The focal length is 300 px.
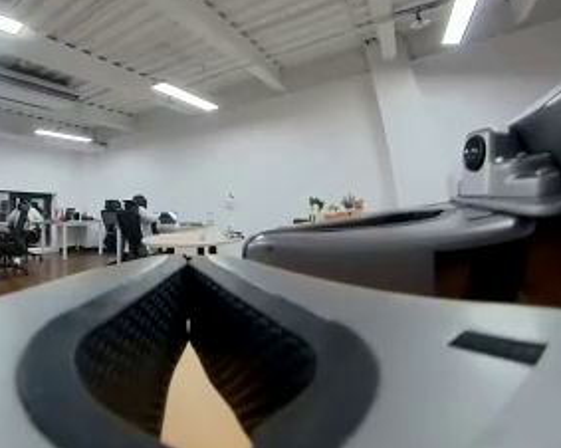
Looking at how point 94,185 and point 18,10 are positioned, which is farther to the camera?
point 94,185

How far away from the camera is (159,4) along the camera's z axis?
1.64 meters

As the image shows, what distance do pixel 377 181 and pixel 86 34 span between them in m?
3.76

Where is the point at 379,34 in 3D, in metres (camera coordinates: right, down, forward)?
(1.152, -1.820, 2.786)

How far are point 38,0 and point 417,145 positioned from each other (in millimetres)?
4253

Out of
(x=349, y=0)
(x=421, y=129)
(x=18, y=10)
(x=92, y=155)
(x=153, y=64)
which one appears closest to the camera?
(x=18, y=10)

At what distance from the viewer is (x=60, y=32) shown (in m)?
1.91

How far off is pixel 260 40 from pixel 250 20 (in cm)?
42.9

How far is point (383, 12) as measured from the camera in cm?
240.0

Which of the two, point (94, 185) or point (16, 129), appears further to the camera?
point (94, 185)

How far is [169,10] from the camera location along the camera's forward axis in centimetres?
175.6

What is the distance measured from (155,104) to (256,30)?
186.5 cm

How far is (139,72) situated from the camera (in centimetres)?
311.9

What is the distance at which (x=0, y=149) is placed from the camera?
3.11 m

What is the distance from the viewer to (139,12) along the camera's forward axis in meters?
1.96

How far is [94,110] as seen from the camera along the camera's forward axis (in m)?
3.71

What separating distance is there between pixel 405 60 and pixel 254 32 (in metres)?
1.92

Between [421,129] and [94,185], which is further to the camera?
[94,185]

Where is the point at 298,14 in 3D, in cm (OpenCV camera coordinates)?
(30.8, -198.7, 254.9)

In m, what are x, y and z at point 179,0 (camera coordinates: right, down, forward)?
(-0.665, -1.641, 1.720)

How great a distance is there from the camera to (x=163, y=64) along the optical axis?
304.1 cm

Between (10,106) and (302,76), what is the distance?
14.243 feet

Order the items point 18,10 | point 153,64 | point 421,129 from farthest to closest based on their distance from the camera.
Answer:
point 421,129 → point 153,64 → point 18,10
